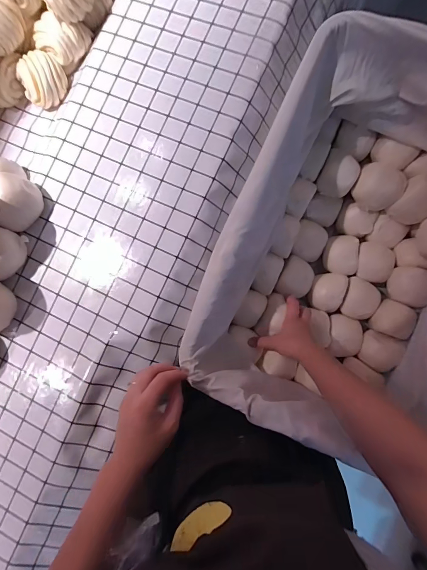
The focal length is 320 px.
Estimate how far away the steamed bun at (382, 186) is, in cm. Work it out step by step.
Endpoints: (353, 187), (405, 187)
Physical size ≈ 10.3 cm
Size in the image = 405 − 353 = 52 px
Depth = focal length × physical size ÷ size in the image = 320 × 10.3 ÷ 52 = 63.4 cm
